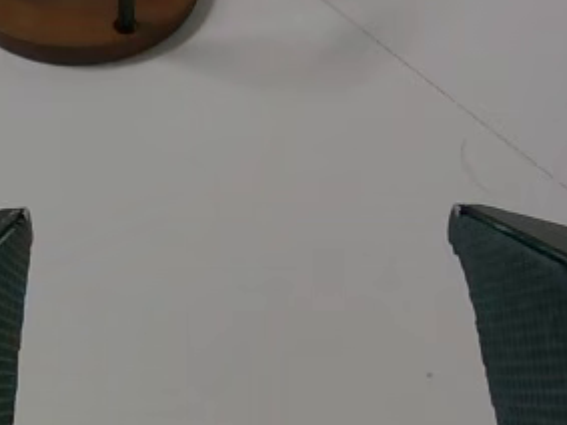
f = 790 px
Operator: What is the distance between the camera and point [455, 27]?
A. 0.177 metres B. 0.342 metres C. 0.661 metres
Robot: B
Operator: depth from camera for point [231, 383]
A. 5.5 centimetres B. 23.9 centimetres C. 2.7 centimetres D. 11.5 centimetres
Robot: B
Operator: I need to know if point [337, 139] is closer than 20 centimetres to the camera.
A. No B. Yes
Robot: A
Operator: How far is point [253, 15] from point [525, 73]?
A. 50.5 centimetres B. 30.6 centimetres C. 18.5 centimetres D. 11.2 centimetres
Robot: D
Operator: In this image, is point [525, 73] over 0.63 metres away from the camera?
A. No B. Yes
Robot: A
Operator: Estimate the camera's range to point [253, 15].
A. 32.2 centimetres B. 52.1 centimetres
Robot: A
